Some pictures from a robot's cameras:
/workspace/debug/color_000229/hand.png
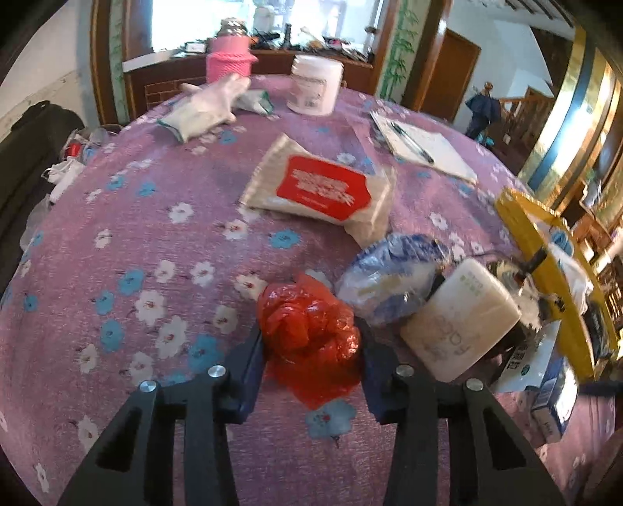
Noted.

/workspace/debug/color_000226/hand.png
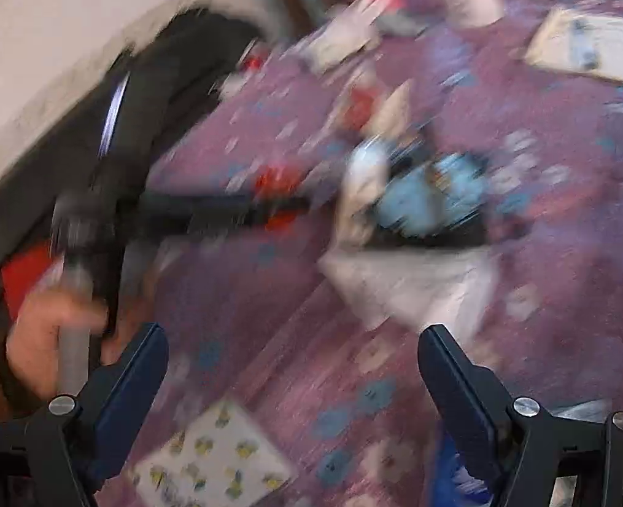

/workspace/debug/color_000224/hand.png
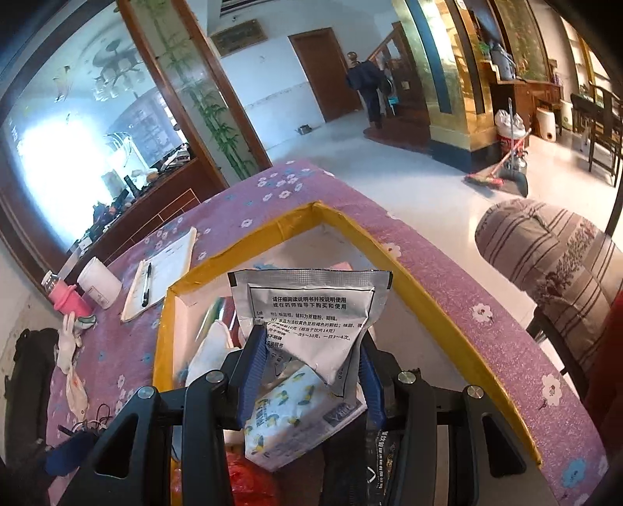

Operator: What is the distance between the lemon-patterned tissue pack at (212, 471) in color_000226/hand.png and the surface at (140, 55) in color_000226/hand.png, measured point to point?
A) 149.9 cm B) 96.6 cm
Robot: A) 149.9 cm
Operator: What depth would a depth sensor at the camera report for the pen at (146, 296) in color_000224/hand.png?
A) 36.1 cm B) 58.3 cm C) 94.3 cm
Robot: A) 36.1 cm
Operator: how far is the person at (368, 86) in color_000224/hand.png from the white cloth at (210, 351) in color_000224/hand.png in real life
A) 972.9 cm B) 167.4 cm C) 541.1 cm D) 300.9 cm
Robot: D) 300.9 cm
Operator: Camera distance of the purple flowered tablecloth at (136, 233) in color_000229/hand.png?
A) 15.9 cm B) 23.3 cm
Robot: A) 15.9 cm
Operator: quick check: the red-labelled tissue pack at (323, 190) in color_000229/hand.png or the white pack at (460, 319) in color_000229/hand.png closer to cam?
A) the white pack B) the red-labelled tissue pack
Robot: A) the white pack
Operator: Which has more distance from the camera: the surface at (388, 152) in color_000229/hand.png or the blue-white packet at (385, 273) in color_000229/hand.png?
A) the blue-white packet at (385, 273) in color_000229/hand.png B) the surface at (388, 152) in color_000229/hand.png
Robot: B) the surface at (388, 152) in color_000229/hand.png
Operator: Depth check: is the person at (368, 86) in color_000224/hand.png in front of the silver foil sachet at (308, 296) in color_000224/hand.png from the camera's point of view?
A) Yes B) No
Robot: B) No
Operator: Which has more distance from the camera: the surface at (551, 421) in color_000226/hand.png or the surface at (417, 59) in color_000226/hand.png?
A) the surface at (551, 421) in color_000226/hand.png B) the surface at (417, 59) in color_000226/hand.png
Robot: B) the surface at (417, 59) in color_000226/hand.png
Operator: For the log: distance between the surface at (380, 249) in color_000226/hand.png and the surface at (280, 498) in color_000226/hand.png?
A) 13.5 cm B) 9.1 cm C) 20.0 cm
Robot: A) 13.5 cm
